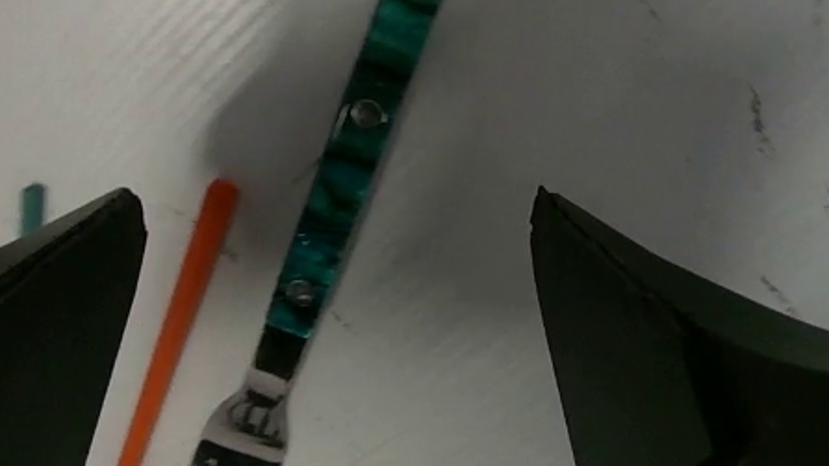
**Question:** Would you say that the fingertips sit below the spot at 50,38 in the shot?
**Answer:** yes

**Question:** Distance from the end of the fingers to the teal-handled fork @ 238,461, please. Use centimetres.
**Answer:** 9.6

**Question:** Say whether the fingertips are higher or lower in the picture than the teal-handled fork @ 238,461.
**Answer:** higher

